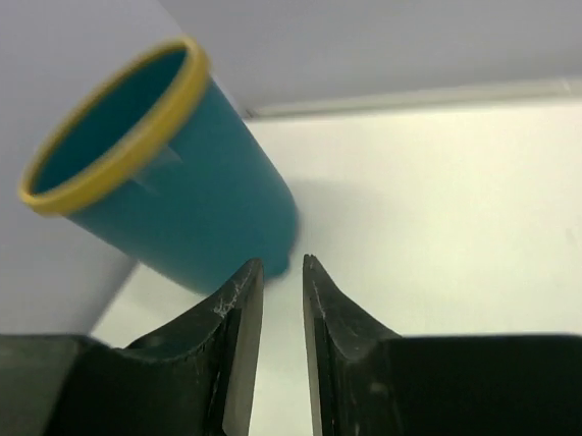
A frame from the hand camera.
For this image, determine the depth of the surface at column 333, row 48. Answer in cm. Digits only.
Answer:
66.2
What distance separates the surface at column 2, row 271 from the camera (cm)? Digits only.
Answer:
62.0
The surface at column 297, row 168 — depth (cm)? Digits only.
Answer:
67.3
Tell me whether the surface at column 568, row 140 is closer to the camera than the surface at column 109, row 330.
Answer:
Yep
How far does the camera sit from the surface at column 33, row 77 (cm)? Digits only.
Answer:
61.4
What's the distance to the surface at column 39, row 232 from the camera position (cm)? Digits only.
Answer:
65.0
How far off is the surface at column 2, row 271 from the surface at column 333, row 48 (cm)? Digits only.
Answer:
63.2
